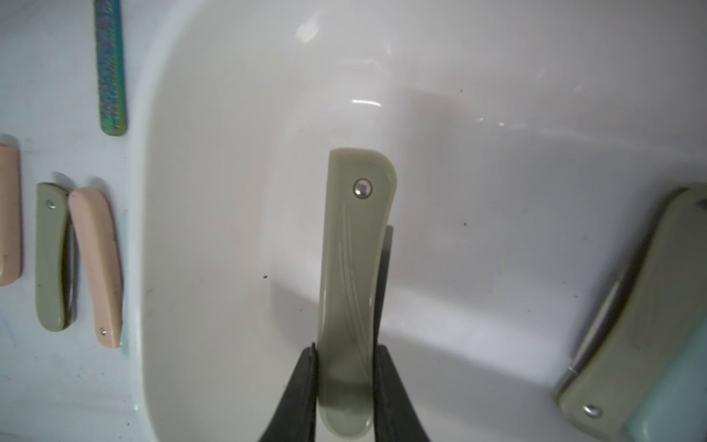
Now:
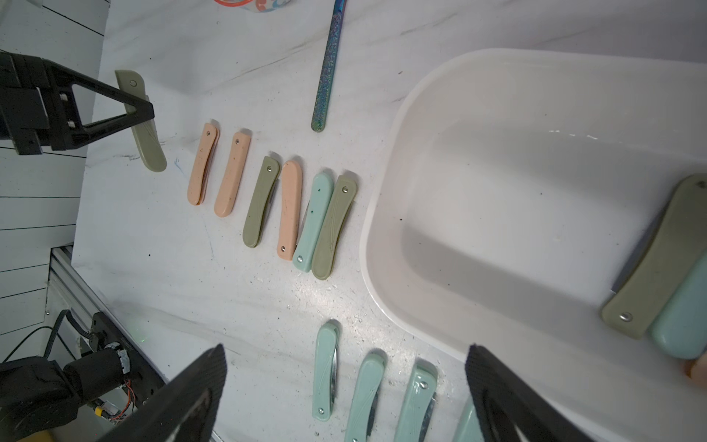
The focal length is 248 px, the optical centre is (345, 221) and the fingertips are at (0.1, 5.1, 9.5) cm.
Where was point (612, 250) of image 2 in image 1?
[568, 305]
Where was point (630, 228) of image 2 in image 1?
[592, 271]
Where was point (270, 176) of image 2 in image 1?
[55, 217]
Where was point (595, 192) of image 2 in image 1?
[543, 216]
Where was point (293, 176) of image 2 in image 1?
[87, 215]
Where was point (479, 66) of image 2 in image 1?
out of view
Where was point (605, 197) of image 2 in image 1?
[557, 223]
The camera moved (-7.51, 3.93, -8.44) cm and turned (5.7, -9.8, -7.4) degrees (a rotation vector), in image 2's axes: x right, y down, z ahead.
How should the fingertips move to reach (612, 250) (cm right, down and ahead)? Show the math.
In image 1: (568, 305)
Lens distortion: small
Corrected for the turn = (568, 305) rotated by (-5.7, 9.8, 7.4) degrees = (656, 393)
Disparity in y = 393 − 250 = 143 px
Pixels from centre = 393 − 221 = 172 px
Depth = (focal length × move down − pixels from centre × move ahead) ÷ disparity = (248 × 3.93 − 172 × (-8.44)) ÷ 143 = (974.64 − (-1451.68)) ÷ 143 = 2426.32 ÷ 143 = 17.0 cm
Right of the camera = (x − centre x) × depth ÷ focal length = (612 − 345) × 17.0 ÷ 248 = 18.3 cm
Down from the camera = (y − centre y) × depth ÷ focal length = (250 − 221) × 17.0 ÷ 248 = 2.0 cm
From the fingertips = (right, down, depth) − fingertips = (18.3, 2.0, 17.0) − (0.1, 5.1, 9.5) = (18.2, -3.1, 7.5) cm
Between the fingers? no
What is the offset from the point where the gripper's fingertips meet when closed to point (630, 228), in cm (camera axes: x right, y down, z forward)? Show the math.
In image 1: (592, 271)
Lens distortion: small
Corrected for the turn = (592, 271) rotated by (-5.7, 9.8, 7.4) degrees = (694, 356)
Disparity in y = 356 − 228 = 128 px
Pixels from centre = 356 − 221 = 135 px
Depth = (focal length × move down − pixels from centre × move ahead) ÷ disparity = (248 × 3.93 − 135 × (-8.44)) ÷ 128 = (974.64 − (-1139.4)) ÷ 128 = 2114.04 ÷ 128 = 16.5 cm
Right of the camera = (x − centre x) × depth ÷ focal length = (630 − 345) × 16.5 ÷ 248 = 19.0 cm
Down from the camera = (y − centre y) × depth ÷ focal length = (228 − 221) × 16.5 ÷ 248 = 0.5 cm
From the fingertips = (right, down, depth) − fingertips = (19.0, 0.5, 16.5) − (0.1, 5.1, 9.5) = (18.9, -4.6, 7.0) cm
Between the fingers? no
